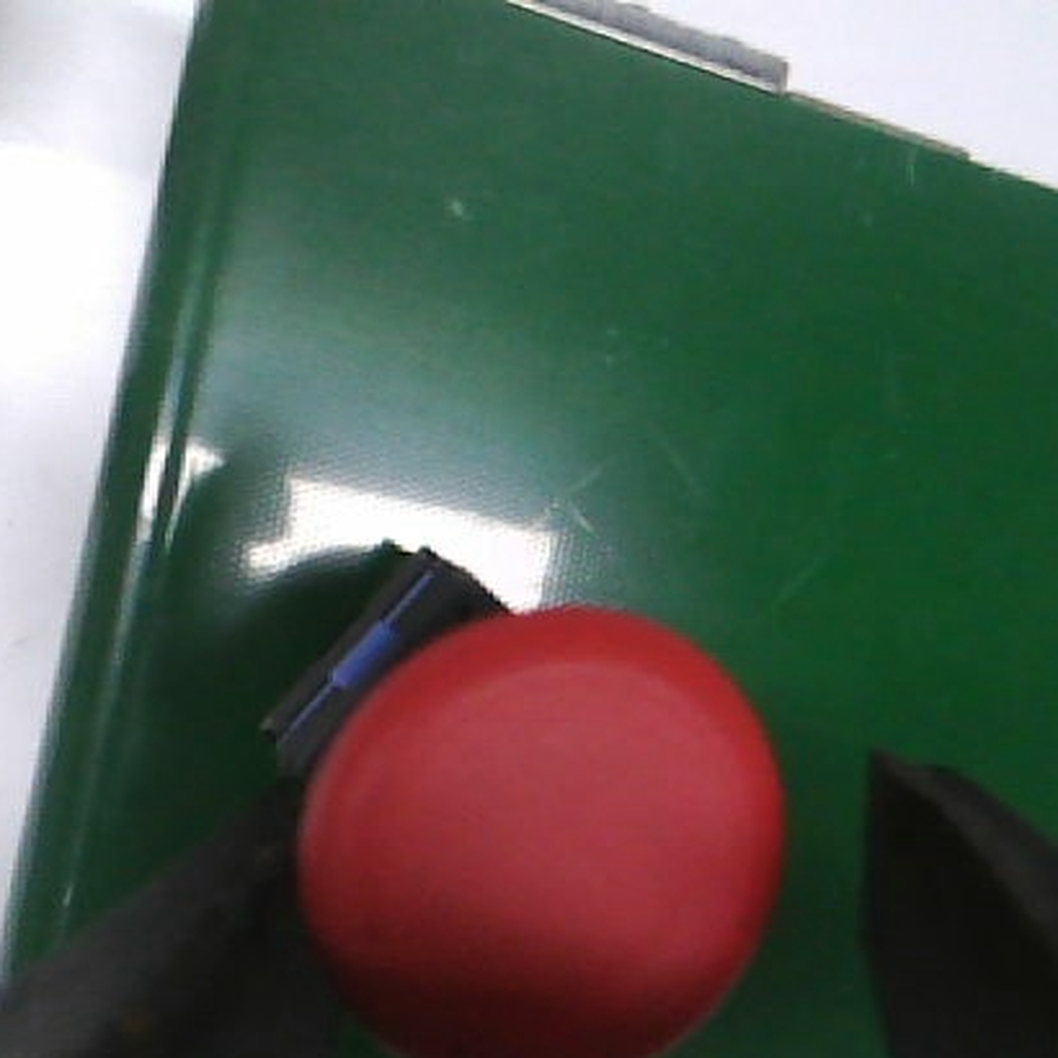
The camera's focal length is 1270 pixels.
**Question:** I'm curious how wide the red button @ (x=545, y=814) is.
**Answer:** Around 38 millimetres across.

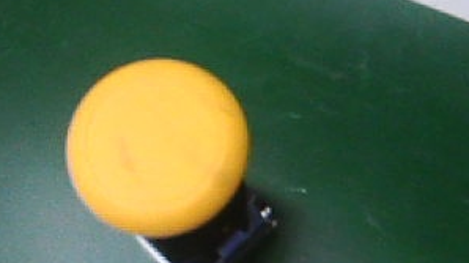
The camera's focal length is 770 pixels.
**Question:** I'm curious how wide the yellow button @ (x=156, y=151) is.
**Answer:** Around 35 millimetres across.

